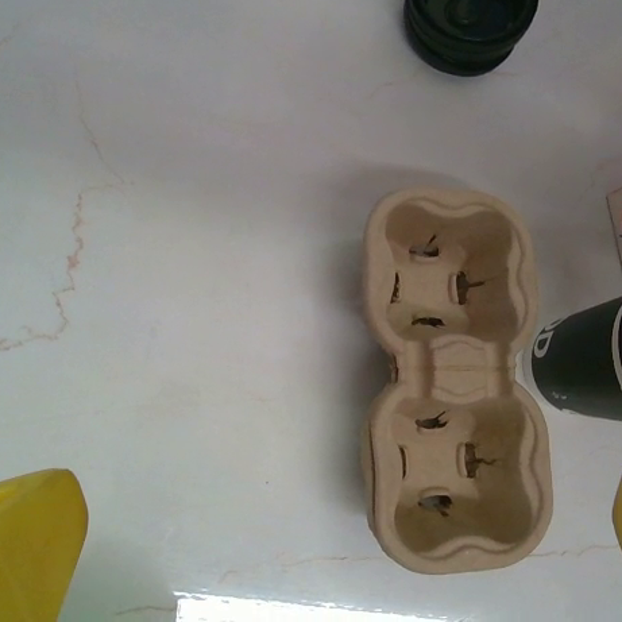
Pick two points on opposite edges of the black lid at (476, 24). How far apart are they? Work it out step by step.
Physical size ≈ 8.5 cm
Edge pixels: (405, 24), (529, 24)
Size in the image = 529 - 405 = 124 px
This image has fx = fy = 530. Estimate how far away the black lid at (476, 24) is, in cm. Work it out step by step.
Distance from the camera = focal length · physical size / size in the image = 530 · 8.5 / 124 = 36.3 cm
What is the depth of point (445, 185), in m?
0.38
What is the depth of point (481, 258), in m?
0.34
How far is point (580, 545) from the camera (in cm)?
35.9
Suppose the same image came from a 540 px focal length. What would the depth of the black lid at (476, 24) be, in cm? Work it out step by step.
Distance from the camera = focal length · physical size / size in the image = 540 · 8.5 / 124 = 37.0 cm
